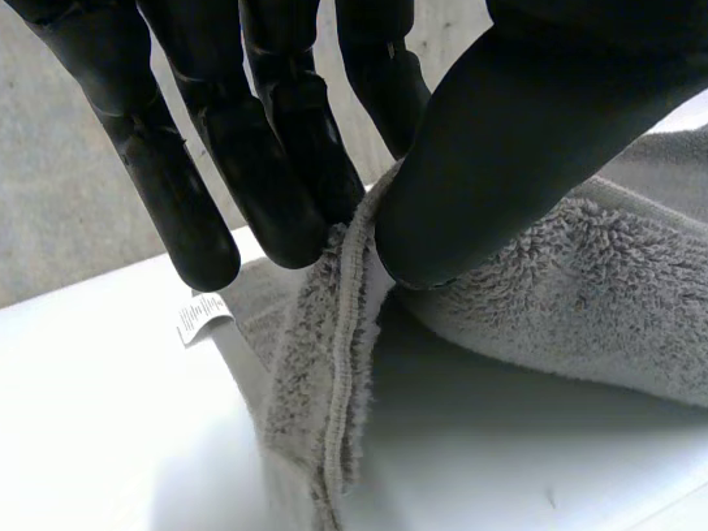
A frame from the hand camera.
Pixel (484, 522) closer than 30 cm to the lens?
yep
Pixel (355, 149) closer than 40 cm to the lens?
nope
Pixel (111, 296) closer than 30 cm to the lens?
nope
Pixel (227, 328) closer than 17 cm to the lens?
nope
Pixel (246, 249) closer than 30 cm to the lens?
nope
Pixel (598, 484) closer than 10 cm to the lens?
nope
